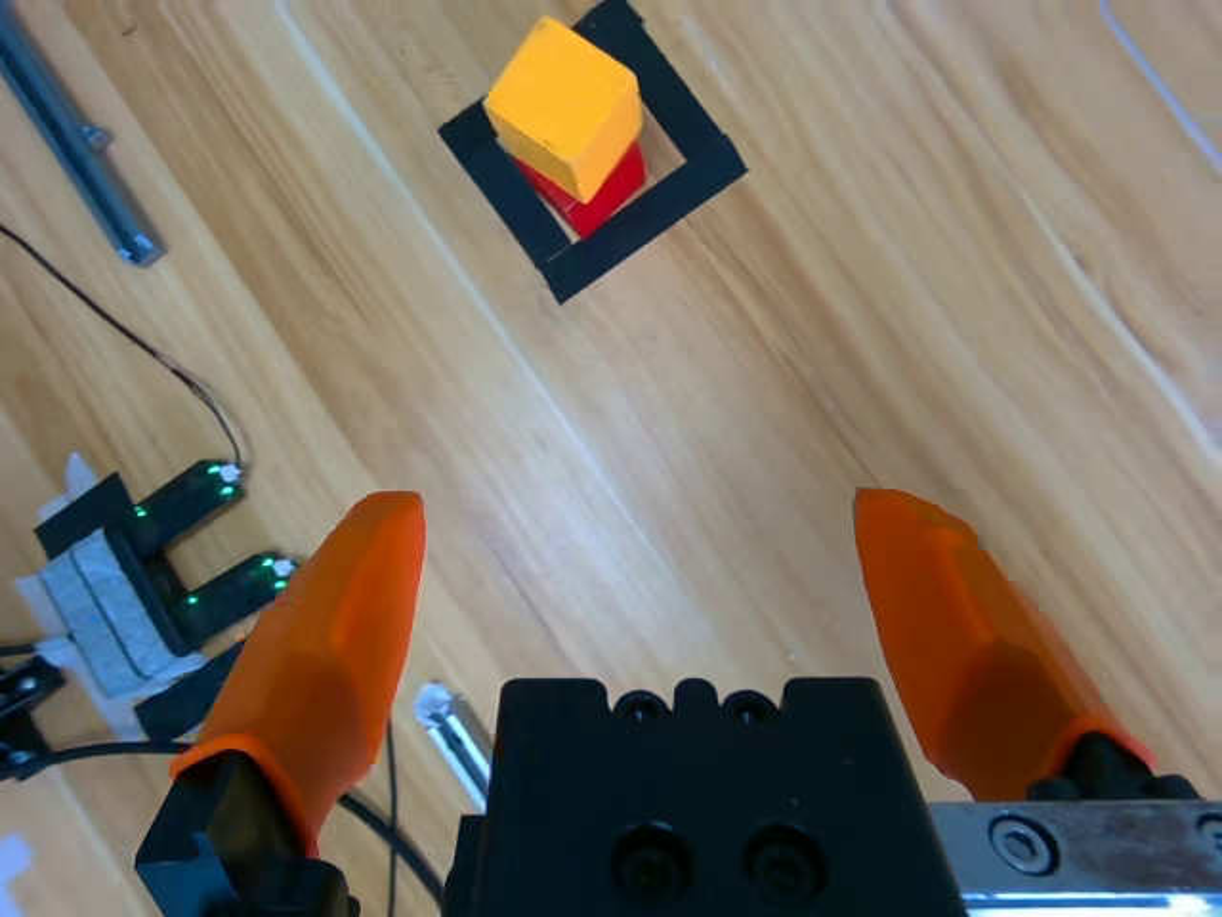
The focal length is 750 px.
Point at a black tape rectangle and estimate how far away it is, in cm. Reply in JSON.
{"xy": [667, 197], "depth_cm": 33.4}
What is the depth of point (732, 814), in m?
0.069
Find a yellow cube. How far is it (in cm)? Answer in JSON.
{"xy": [560, 107], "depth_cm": 25.8}
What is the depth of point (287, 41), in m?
0.355
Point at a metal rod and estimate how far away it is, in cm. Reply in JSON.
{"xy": [73, 146], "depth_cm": 35.3}
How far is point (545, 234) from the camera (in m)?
0.341
